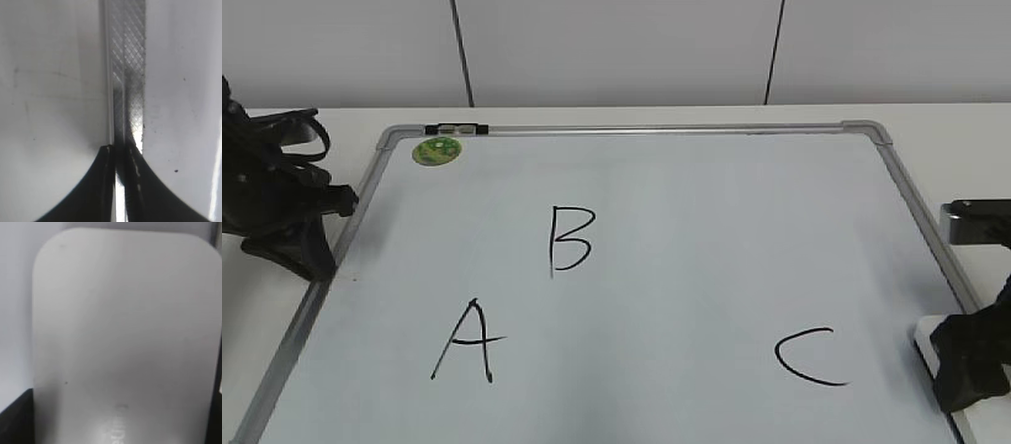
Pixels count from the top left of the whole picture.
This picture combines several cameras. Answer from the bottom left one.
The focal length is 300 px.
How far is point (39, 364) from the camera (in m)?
0.10
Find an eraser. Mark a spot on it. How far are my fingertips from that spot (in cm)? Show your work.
Where the fingertips would meet: at (118, 406), depth: about 12.1 cm
Eraser: at (123, 367), depth: about 10.0 cm
Ahead = object depth - fingertip depth = 10.0 - 12.1 = -2.1 cm
Right of the fingertips: about 0.2 cm
Down from the fingertips: about -1.8 cm
Distance = sqrt(ahead^2 + right^2 + down^2) = sqrt((-2.1)^2 + 0.2^2 + (-1.8)^2) = 2.8 cm
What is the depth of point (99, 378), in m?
0.10
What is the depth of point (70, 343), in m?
0.10
